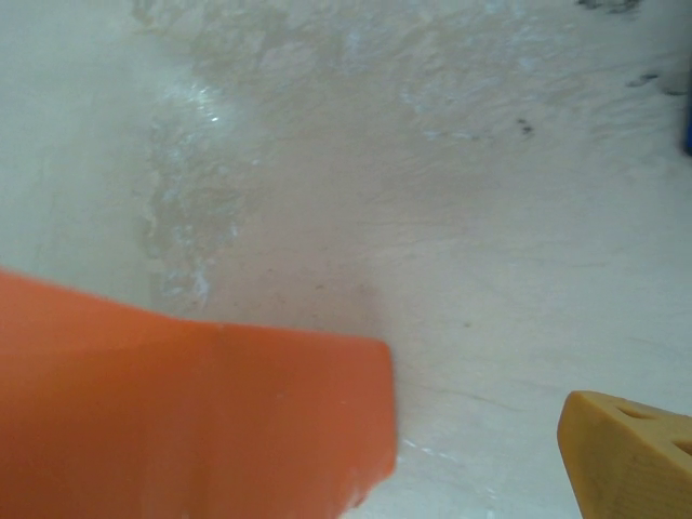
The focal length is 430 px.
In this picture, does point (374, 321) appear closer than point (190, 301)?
Yes

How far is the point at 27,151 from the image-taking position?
371 mm

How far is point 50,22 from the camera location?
15.10 inches

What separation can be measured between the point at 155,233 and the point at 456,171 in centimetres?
21.1

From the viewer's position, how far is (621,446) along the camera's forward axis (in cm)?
7.3

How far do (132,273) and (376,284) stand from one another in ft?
0.606

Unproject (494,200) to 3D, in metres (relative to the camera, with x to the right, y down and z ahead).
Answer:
(0.078, -0.029, 0.221)

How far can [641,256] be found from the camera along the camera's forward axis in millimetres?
194

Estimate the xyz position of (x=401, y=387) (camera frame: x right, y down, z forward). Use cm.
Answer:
(3.1, 6.9, 22.6)

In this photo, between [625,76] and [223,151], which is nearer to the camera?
[625,76]

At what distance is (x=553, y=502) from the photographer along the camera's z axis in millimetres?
193

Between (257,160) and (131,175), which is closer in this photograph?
(257,160)

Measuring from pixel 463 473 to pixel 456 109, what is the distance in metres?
0.190

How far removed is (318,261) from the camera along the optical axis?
0.830ft

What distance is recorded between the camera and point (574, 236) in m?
0.205

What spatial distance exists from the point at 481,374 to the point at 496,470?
0.149ft

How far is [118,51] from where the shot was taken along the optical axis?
34.5 centimetres
